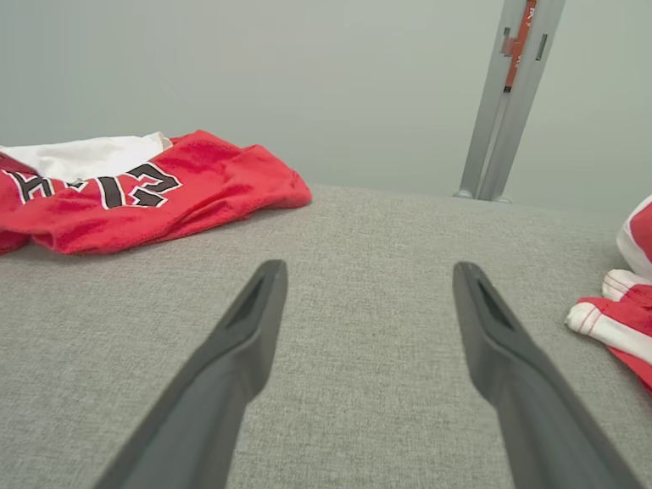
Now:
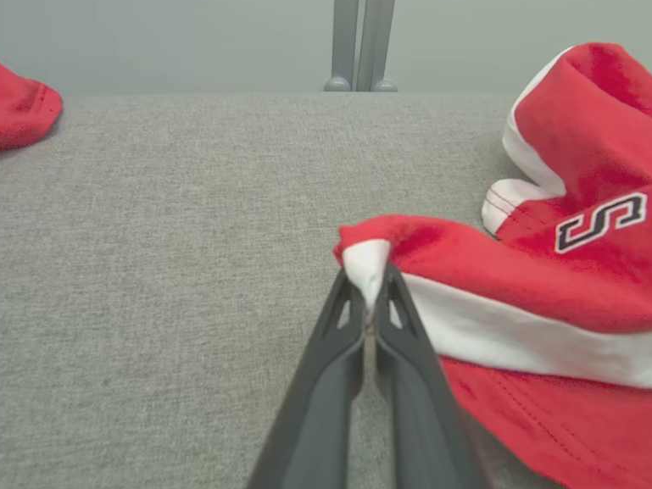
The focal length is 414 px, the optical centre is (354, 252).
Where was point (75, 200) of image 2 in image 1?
[335, 241]
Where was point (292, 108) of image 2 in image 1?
[455, 207]
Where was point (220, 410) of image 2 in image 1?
[438, 361]
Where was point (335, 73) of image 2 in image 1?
[462, 187]
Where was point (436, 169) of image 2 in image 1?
[562, 258]
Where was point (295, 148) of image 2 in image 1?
[462, 232]
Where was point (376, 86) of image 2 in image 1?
[495, 200]
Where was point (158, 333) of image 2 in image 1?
[397, 317]
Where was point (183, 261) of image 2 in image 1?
[404, 284]
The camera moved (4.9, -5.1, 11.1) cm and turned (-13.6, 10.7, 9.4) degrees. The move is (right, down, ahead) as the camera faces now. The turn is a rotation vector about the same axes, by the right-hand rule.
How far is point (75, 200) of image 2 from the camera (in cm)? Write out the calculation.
Same point in image 1: (335, 241)
Lens distortion: small
Without the rotation = (335, 241) rotated by (13.6, -10.7, -9.4) degrees = (244, 149)
Parallax in x = 244 - 75 = 169 px
Pixels from centre = 244 - 354 = -110 px
Depth = (focal length * move right - pixels from centre * move ahead) / parallax = (414 * 4.9 - (-110) * 11.1) / 169 = (2028.6 - (-1221)) / 169 = 3249.6 / 169 = 19.2 cm
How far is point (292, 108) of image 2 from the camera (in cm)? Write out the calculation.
Same point in image 1: (455, 207)
Lens distortion: small
Without the rotation = (455, 207) rotated by (13.6, -10.7, -9.4) degrees = (362, 95)
Parallax in x = 362 - 292 = 70 px
Pixels from centre = 362 - 354 = 8 px
Depth = (focal length * move right - pixels from centre * move ahead) / parallax = (414 * 4.9 - 8 * 11.1) / 70 = (2028.6 - 88.8) / 70 = 1939.8 / 70 = 27.7 cm
